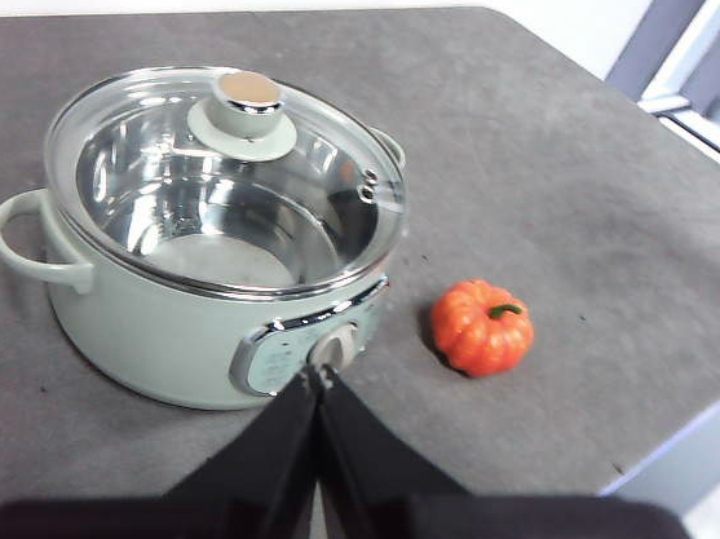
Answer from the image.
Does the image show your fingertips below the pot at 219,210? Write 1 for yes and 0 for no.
1
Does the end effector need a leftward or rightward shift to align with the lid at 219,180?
left
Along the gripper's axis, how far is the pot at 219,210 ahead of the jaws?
38.7 centimetres
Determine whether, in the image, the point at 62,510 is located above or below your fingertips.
below
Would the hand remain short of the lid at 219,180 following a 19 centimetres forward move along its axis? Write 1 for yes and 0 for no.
1
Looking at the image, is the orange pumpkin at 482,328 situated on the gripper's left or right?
right
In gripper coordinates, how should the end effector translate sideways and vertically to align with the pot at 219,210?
left: 8.5 centimetres, down: 6.3 centimetres
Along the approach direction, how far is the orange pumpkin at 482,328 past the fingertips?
30.8 centimetres
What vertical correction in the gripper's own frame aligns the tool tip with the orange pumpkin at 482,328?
down: 14.1 centimetres
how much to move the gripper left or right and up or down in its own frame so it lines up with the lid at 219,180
left: 8.2 centimetres, down: 3.5 centimetres
